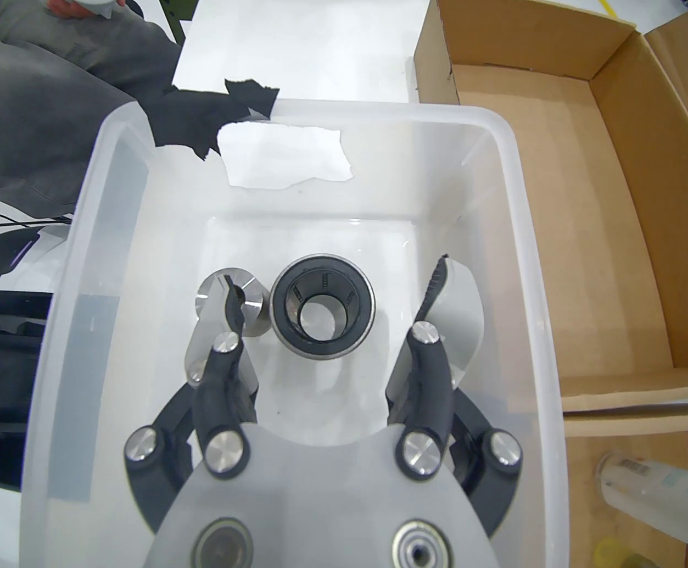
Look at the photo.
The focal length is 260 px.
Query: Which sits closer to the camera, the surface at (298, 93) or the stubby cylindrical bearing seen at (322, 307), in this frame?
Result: the stubby cylindrical bearing seen at (322, 307)
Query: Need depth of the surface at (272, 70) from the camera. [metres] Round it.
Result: 0.25 m
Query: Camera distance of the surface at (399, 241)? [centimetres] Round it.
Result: 21 cm
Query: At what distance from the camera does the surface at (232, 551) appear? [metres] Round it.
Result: 0.05 m
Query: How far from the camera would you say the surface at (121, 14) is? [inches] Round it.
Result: 13 in
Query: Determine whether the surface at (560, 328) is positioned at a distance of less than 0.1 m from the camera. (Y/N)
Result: N
